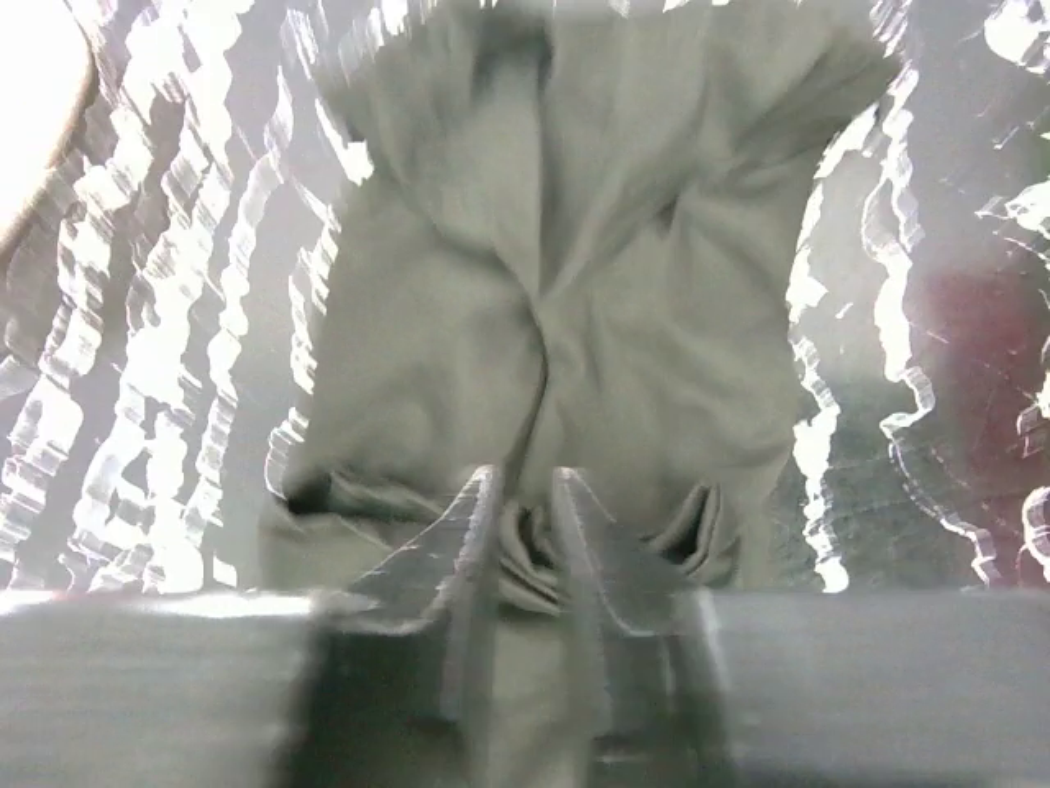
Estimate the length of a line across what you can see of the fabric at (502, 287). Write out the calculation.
True span ≈ 22.6 cm
Edge pixels: (335, 264), (786, 328)
Span in the image = √((786 − 335)² + (328 − 264)²) = 456 px
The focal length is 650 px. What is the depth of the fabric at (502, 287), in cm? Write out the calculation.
Depth = focal length × true span ÷ span in the image = 650 × 22.6 ÷ 456 = 32.2 cm
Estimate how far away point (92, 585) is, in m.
0.302
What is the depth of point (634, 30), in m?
0.353
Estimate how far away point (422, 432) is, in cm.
29.9
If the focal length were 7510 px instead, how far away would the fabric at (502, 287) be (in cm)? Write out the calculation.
Depth = focal length × true span ÷ span in the image = 7510 × 22.6 ÷ 456 = 372.2 cm
